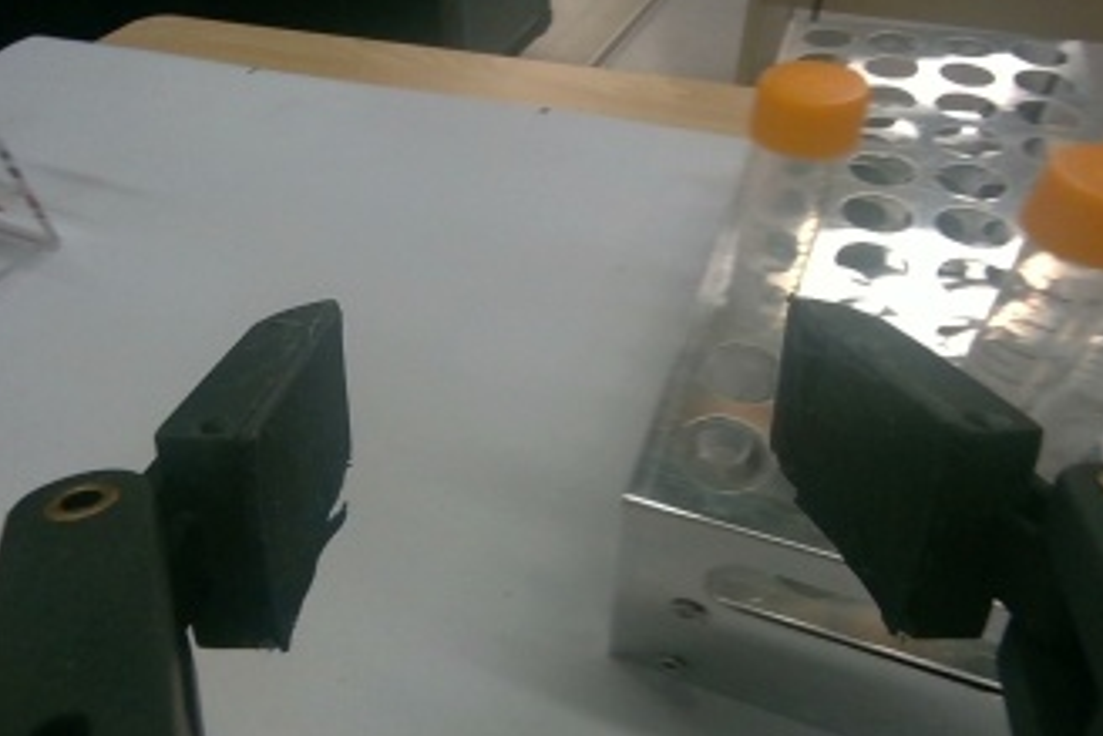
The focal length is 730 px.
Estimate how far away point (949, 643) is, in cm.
13.4
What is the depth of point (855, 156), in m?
0.22
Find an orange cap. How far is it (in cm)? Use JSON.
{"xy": [812, 99], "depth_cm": 13.4}
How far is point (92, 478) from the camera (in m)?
0.07
